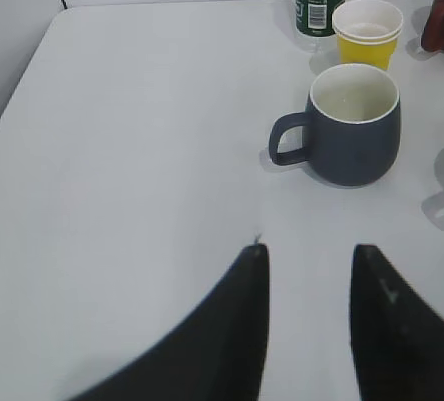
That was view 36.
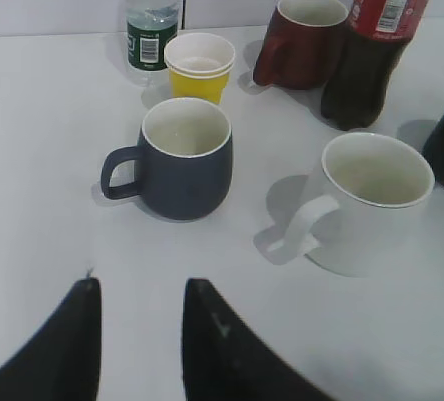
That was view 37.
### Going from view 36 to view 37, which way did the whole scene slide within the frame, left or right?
left

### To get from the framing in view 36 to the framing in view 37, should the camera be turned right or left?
right

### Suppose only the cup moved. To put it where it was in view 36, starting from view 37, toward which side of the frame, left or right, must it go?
right

